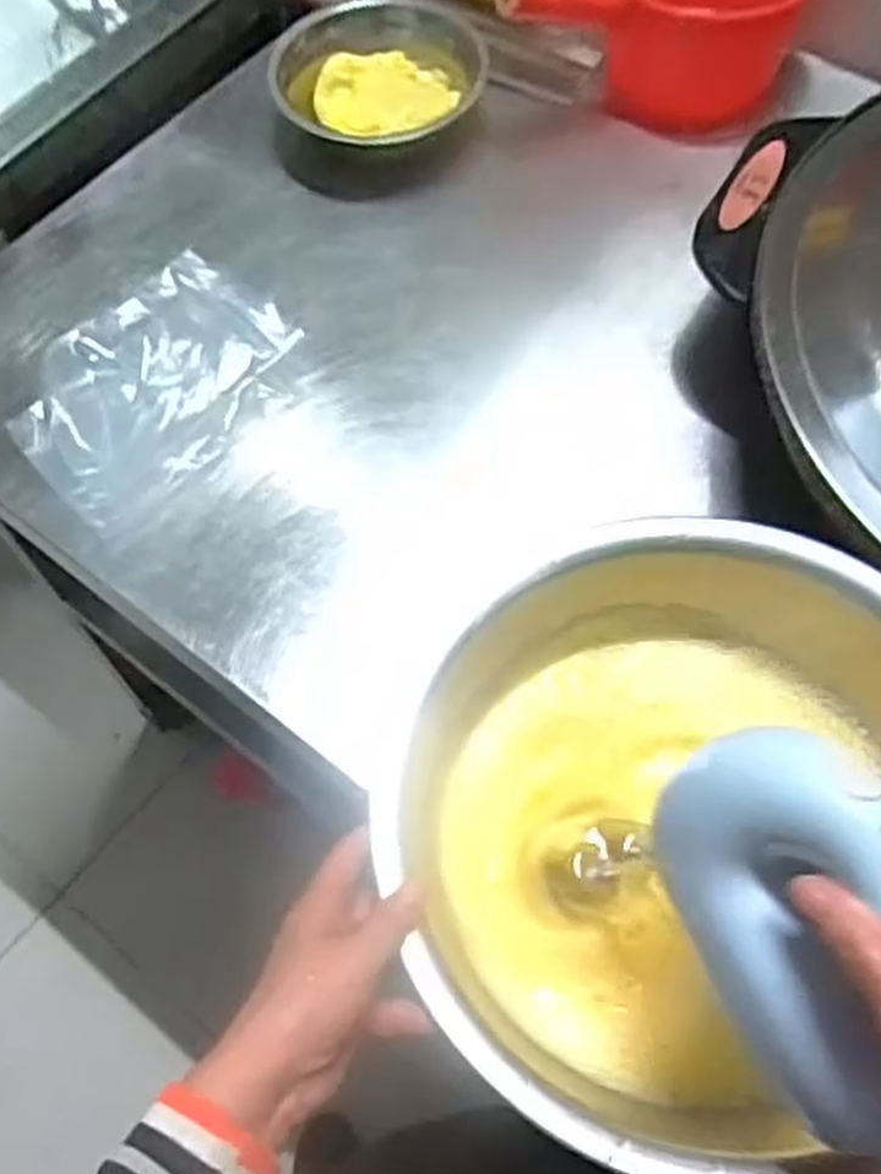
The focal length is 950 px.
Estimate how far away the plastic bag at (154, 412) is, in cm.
71.6
